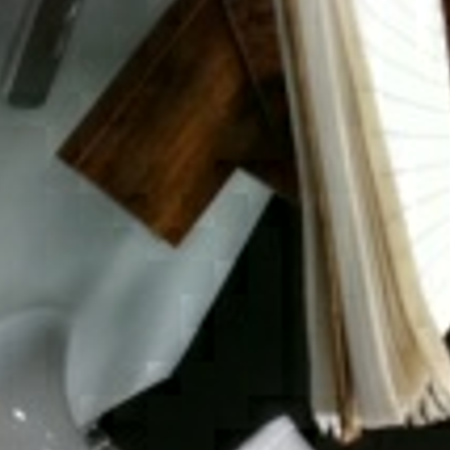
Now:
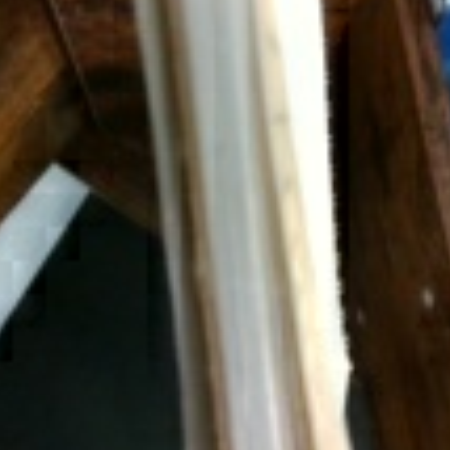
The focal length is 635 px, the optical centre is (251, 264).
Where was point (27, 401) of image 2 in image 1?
[224, 398]
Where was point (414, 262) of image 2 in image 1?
out of view
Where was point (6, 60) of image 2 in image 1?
[199, 75]
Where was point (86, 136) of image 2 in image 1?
[263, 143]
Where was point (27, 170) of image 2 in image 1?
[217, 172]
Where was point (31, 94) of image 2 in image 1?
[218, 104]
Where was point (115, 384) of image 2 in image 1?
[299, 384]
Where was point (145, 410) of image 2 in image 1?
hidden
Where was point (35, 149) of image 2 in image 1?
[223, 153]
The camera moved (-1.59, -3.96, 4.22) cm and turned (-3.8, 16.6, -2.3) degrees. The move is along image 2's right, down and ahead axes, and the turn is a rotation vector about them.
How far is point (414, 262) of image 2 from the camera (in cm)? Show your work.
Match in image 1: out of view, so can't triangulate
Depth by eye: about 25.1 cm
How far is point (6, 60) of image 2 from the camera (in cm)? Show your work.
Match in image 1: (199, 75)
Lens distortion: too large to triangulate
Depth by eye: about 25.7 cm
